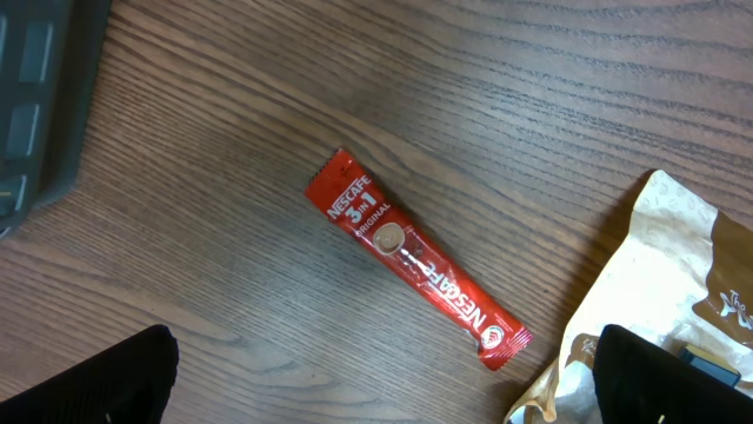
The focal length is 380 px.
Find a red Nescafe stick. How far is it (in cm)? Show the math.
Pixel: (419, 270)
Edge pixels: (321, 168), (512, 357)
Size in the image = √((512 - 321)² + (357 - 168)²) = 269 px
Physical size ≈ 15.6 cm
Depth = focal length × physical size / size in the image = 380 × 15.6 / 269 = 22.0 cm
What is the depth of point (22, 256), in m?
0.250
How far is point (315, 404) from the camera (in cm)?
26.2
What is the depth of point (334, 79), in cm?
20.0
